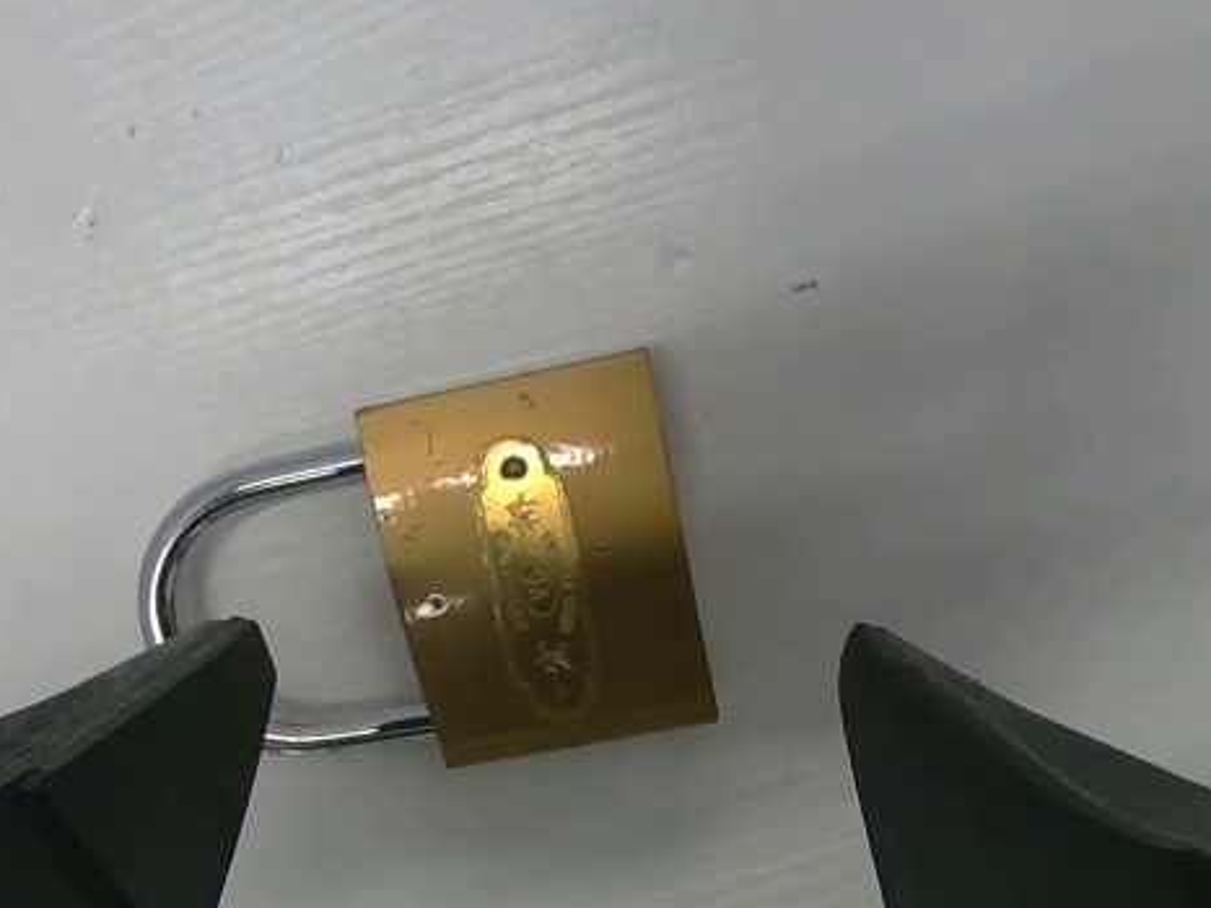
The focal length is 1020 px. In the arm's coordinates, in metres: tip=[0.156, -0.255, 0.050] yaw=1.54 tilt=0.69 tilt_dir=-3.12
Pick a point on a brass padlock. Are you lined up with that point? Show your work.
Brass padlock: pixel (527, 517)
Where the gripper would land if lowered vertically: (561, 595)
Gap right in the image: about -0.005 m
Gap up in the image: about 0.014 m
Image right, in the arm's axes = (cos(yaw), sin(yaw)) = (cos(1.54), sin(1.54)) = (0.031, 1.000)
Image up, in the arm's axes = (-sin(yaw), cos(yaw)) = (-1.000, 0.031)
Move = gap right * image right + gap up * image up = -0.005 * (0.031, 1.000) + 0.014 * (-1.000, 0.031) = (-0.014, -0.005) m
Goal = tip + move = (0.156, -0.255) + (-0.014, -0.005) = (0.142, -0.260) m
Distance to move = sqrt((-0.014)^2 + (-0.005)^2) = 0.015 m
Lined up (within 0.02 m)? 0.015 < 0.02, so yes
